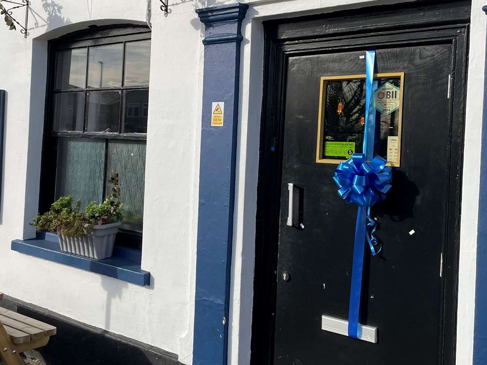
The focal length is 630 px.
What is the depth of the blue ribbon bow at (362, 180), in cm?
341.2
